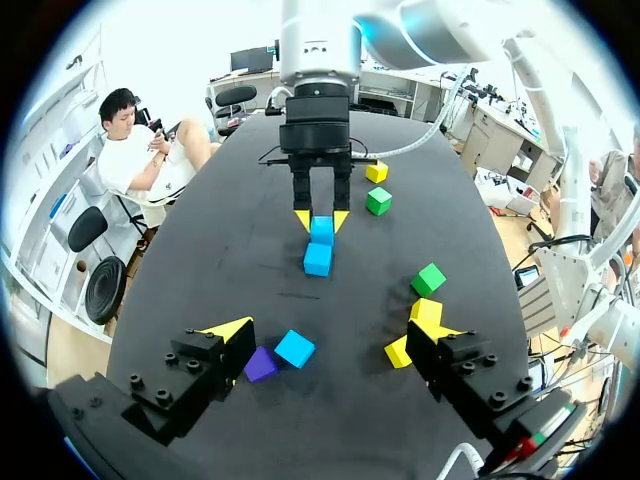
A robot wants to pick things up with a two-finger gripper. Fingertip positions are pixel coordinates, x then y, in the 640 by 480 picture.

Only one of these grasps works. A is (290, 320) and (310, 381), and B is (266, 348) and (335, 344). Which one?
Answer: A

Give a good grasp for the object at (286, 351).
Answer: [[278, 337], [317, 364]]

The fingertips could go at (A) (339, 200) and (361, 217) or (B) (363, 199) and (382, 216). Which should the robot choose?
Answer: B

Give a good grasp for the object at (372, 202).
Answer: [[359, 194], [394, 217]]

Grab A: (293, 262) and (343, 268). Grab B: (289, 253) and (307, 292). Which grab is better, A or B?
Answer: A

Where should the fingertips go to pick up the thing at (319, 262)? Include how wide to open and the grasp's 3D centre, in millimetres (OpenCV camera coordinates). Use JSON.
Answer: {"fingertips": [[299, 260], [338, 266]], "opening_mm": 52, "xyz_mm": [-15, 25, 278]}

